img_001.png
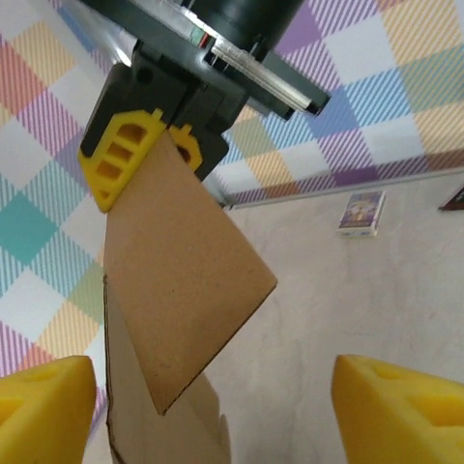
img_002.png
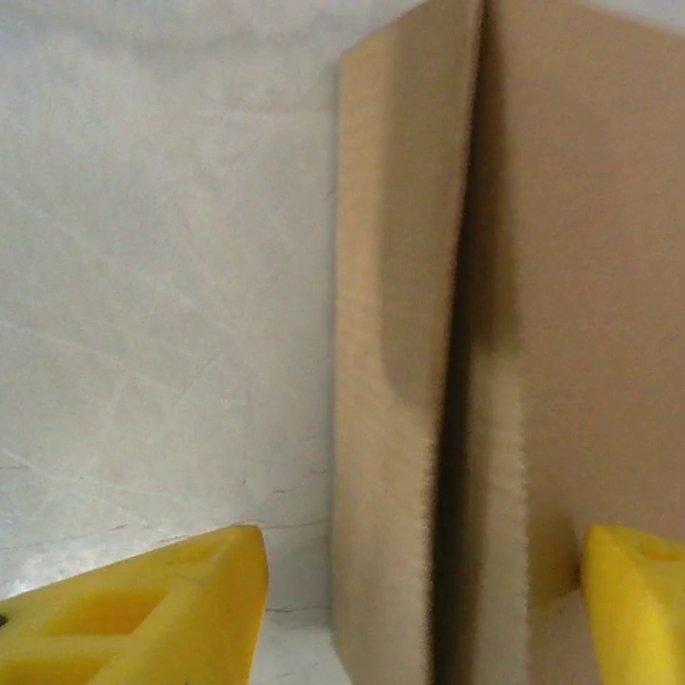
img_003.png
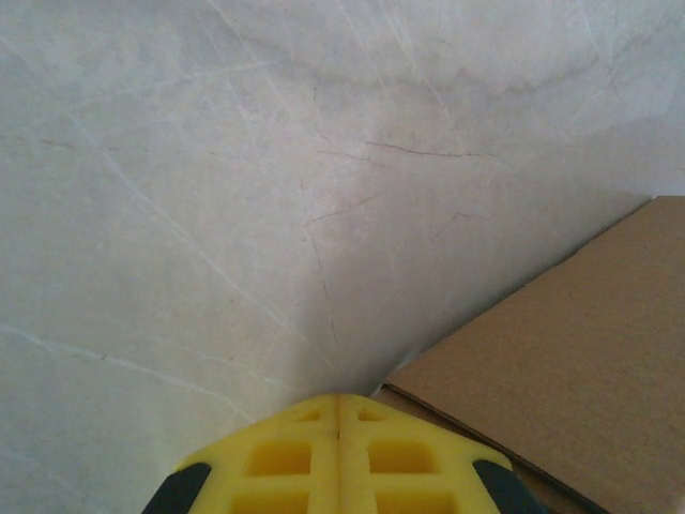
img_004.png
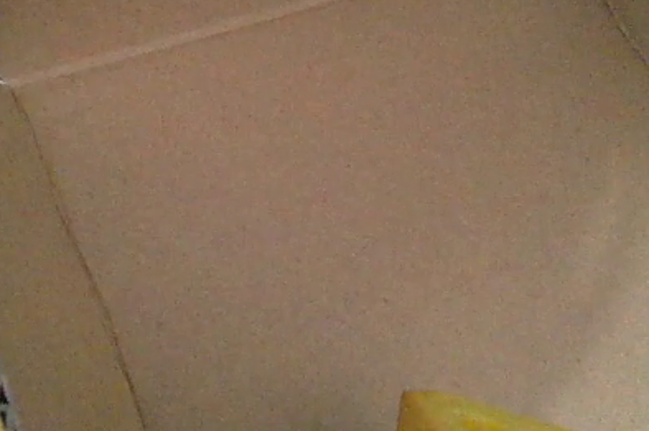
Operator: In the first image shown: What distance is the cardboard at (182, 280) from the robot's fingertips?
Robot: 0.025 m
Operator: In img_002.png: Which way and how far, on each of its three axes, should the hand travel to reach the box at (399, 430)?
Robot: 0.004 m left / 0.012 m up / 0.020 m forward
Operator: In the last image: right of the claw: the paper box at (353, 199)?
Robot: Yes
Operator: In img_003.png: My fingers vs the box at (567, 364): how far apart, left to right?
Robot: 0.044 m right
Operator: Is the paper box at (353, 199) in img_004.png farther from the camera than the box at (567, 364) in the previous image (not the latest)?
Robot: Yes
